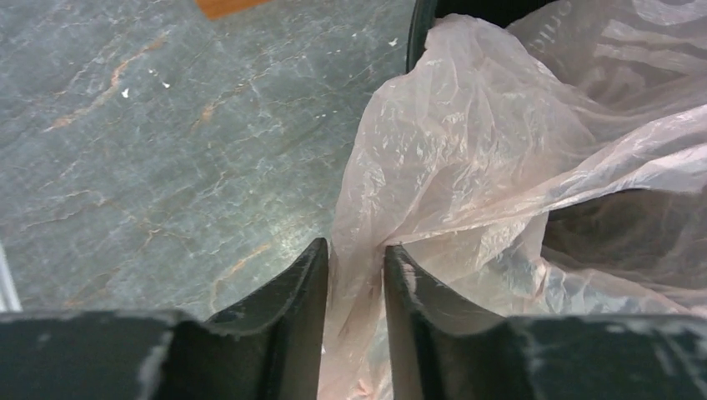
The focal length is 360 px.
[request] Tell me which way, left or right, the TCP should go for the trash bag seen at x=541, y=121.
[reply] Right.
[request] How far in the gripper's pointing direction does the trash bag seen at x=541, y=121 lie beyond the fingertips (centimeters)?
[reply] Around 4.8cm.
